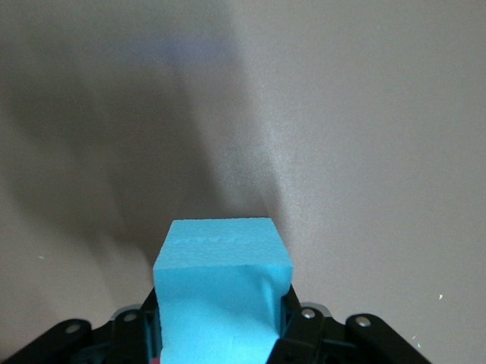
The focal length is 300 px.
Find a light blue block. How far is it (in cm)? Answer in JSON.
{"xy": [223, 271], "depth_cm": 12.4}
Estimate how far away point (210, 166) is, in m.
0.17
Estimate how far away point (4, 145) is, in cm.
15.3
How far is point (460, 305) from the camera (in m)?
0.21
